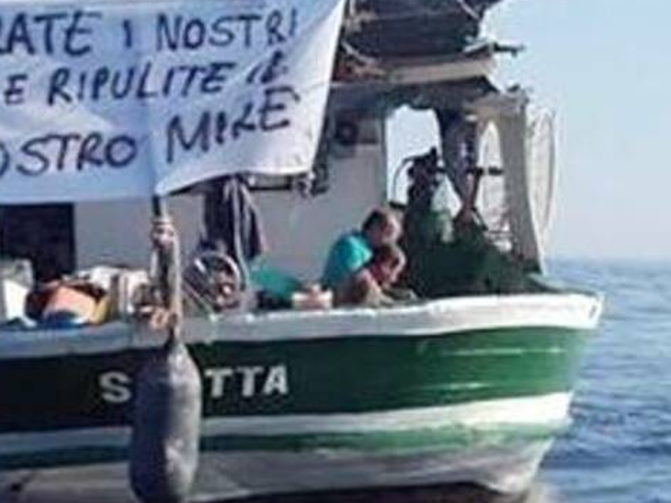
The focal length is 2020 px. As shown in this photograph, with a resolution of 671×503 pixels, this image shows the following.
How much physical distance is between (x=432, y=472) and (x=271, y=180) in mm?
3616

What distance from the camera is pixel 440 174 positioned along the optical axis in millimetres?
18269

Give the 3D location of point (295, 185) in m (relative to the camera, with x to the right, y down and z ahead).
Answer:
(-0.34, -0.56, 17.17)

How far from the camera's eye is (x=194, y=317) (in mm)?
13251

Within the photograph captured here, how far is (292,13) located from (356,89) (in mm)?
2403

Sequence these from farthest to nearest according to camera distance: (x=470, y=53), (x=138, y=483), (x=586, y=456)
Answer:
(x=586, y=456)
(x=470, y=53)
(x=138, y=483)

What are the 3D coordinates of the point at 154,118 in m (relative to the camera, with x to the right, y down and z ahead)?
(-1.24, -0.91, 13.91)

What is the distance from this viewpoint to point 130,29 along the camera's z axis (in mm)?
14036

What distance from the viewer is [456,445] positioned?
14464 millimetres

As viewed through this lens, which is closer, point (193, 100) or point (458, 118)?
point (193, 100)

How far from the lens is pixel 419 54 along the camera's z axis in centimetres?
1669

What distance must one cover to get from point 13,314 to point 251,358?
191 cm

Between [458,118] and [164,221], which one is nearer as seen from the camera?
[164,221]

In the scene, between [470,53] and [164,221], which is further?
[470,53]

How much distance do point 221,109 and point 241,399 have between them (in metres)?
2.08

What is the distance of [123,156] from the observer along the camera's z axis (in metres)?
13.8

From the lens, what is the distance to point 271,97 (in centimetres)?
1414

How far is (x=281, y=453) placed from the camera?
13.6m

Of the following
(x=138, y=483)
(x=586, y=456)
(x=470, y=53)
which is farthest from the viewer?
(x=586, y=456)

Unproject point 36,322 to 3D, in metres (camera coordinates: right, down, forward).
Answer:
(-2.01, 0.48, 13.49)

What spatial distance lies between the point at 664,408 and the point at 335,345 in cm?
1556

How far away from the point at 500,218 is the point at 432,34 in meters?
2.41

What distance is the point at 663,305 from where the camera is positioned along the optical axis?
229 ft
